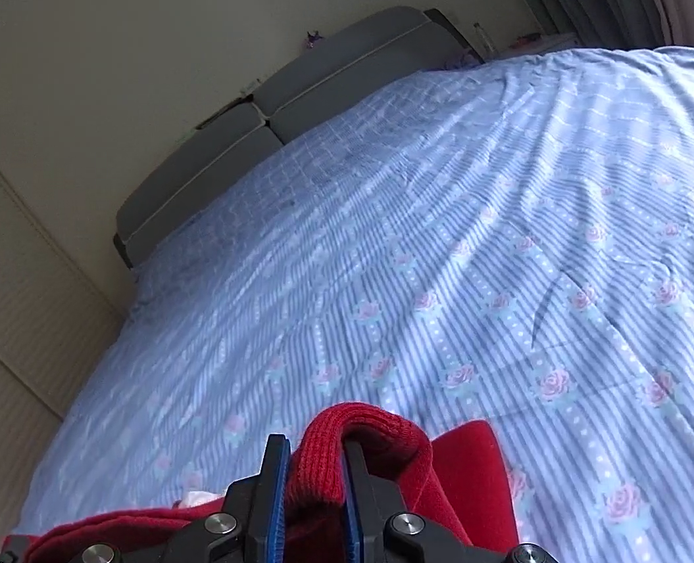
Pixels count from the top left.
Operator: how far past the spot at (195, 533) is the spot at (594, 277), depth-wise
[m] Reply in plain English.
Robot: Looks like 0.190 m.
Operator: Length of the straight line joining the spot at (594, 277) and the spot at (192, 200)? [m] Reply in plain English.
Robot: 1.697 m or so.
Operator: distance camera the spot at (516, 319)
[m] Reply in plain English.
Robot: The camera is 0.269 m from the spot at (516, 319).
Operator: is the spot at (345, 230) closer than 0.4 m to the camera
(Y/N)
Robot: N
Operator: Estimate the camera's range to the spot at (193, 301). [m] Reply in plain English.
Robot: It's roughly 0.860 m from the lens.
